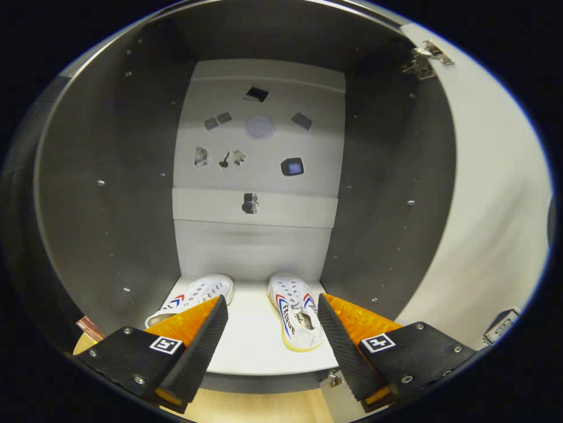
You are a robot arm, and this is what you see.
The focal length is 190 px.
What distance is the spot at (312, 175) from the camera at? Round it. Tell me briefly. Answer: The distance from the camera to the spot at (312, 175) is 15 in.
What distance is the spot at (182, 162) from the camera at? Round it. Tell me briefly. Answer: The distance from the camera to the spot at (182, 162) is 13 in.
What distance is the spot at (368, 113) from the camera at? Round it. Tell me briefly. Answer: The distance from the camera to the spot at (368, 113) is 10 in.
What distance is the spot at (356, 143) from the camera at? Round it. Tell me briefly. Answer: The distance from the camera to the spot at (356, 143) is 12 in.
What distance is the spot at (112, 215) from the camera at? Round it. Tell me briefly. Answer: The distance from the camera to the spot at (112, 215) is 7 in.
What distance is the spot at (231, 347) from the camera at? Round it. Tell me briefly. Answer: The distance from the camera to the spot at (231, 347) is 8 in.
